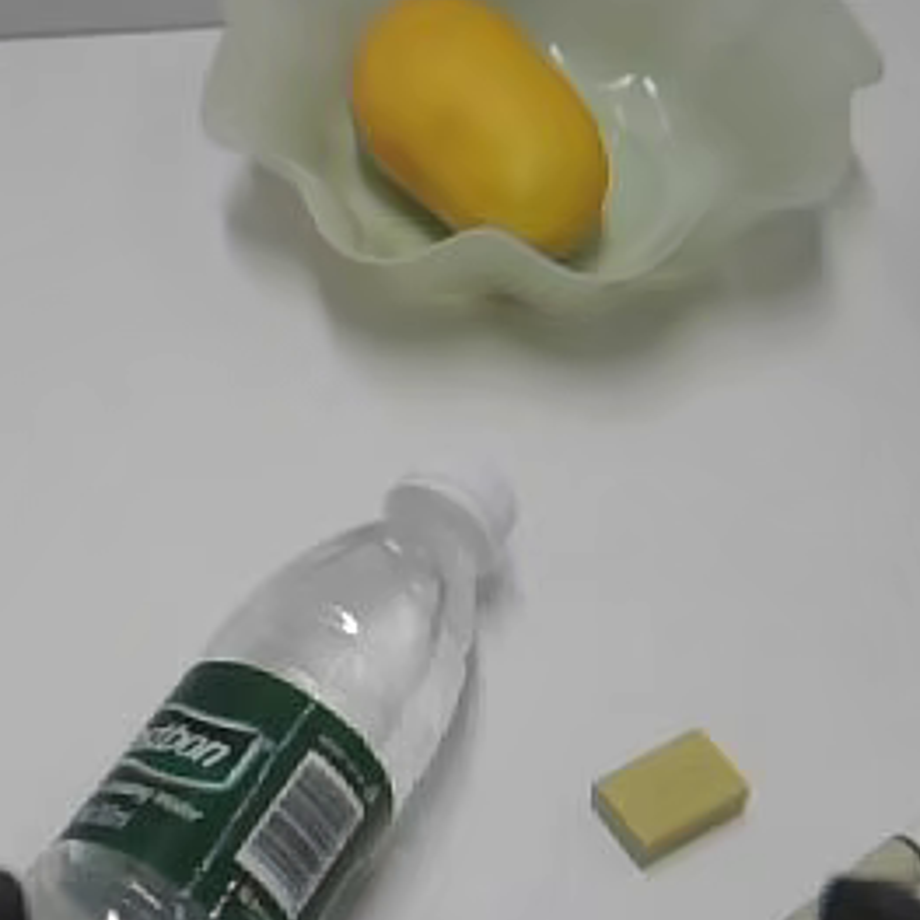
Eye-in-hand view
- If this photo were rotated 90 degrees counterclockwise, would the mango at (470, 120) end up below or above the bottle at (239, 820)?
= above
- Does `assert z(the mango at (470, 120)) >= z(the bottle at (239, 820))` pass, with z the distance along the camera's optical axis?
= yes
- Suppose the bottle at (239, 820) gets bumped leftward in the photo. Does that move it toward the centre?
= no
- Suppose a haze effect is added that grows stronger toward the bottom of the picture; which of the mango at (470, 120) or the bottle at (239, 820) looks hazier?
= the bottle
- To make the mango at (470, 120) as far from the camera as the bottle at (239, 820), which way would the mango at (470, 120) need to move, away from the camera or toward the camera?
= toward the camera
